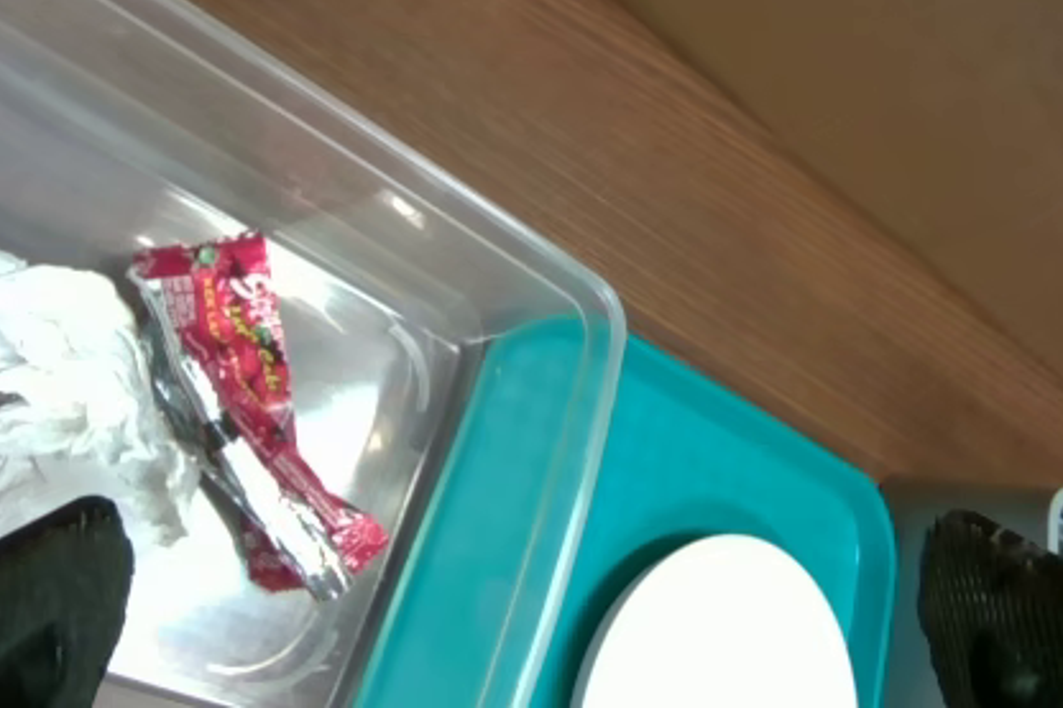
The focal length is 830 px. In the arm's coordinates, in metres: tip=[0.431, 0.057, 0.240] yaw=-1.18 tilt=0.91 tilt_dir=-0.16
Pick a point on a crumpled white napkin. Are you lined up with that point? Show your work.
Crumpled white napkin: at (29, 389)
Going straight down, the gripper lands at: (145, 503)
Error right in the image ~ -0.040 m
Error up in the image ~ 0.035 m
Image right, in the arm's axes = (cos(yaw), sin(yaw)) = (cos(-1.18), sin(-1.18)) = (0.381, -0.925)
Image up, in the arm's axes = (-sin(yaw), cos(yaw)) = (0.925, 0.381)
Move = error right * image right + error up * image up = -0.040 * (0.381, -0.925) + 0.035 * (0.925, 0.381) = (0.017, 0.050) m
New position = tip + move = (0.431, 0.057) + (0.017, 0.050) = (0.448, 0.107) m
Distance to move = sqrt(0.017**2 + 0.050**2) = 0.053 m
Lined up (within 0.02 m)? 0.053 >= 0.02, so no
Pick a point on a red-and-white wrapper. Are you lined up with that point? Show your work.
Red-and-white wrapper: at (246, 402)
Going straight down, the gripper lands at: (145, 503)
Error right in the image ~ 0.024 m
Error up in the image ~ 0.034 m
Image right, in the arm's axes = (cos(yaw), sin(yaw)) = (cos(-1.18), sin(-1.18)) = (0.381, -0.925)
Image up, in the arm's axes = (-sin(yaw), cos(yaw)) = (0.925, 0.381)
Move = error right * image right + error up * image up = 0.024 * (0.381, -0.925) + 0.034 * (0.925, 0.381) = (0.041, -0.009) m
New position = tip + move = (0.431, 0.057) + (0.041, -0.009) = (0.472, 0.048) m
Distance to move = sqrt(0.041**2 + (-0.009)**2) = 0.042 m
Lined up (within 0.02 m)? 0.042 >= 0.02, so no
